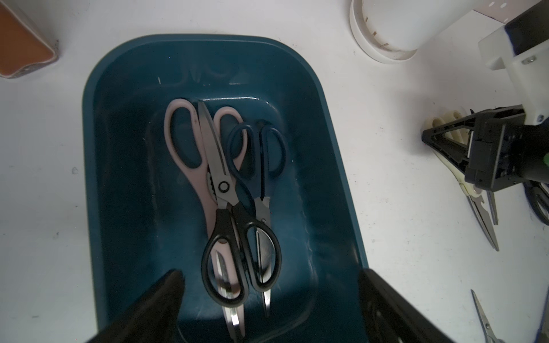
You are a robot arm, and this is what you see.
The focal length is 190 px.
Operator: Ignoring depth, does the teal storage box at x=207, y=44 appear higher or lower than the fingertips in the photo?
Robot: higher
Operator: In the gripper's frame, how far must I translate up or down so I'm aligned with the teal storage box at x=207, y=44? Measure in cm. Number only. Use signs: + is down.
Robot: -10.0
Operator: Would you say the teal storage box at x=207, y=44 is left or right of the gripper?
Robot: left
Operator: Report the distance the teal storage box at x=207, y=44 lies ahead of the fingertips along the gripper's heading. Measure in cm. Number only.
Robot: 10.6
